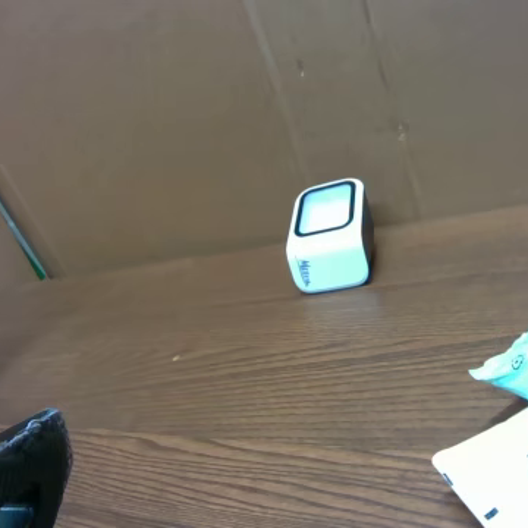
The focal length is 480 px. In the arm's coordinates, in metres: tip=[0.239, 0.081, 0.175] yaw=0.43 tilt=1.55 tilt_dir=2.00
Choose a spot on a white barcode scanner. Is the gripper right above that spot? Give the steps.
White barcode scanner: at (330, 233)
Spot straight below the gripper: below the image
Gap right in the image ≈ -0.011 m
Gap up in the image ≈ 0.424 m
Image right, in the arm's axes = (cos(yaw), sin(yaw)) = (cos(0.43), sin(0.43)) = (0.909, 0.417)
Image up, in the arm's axes = (-sin(yaw), cos(yaw)) = (-0.417, 0.909)
Move = gap right × image right + gap up × image up = -0.011 × (0.909, 0.417) + 0.424 × (-0.417, 0.909) = (-0.187, 0.381) m
New position = tip + move = (0.239, 0.081) + (-0.187, 0.381) = (0.052, 0.462) m
Length of the move = √((-0.187)² + 0.381²) = 0.424 m
Lined up (within 0.02 m)? 0.424 ≥ 0.02, so no
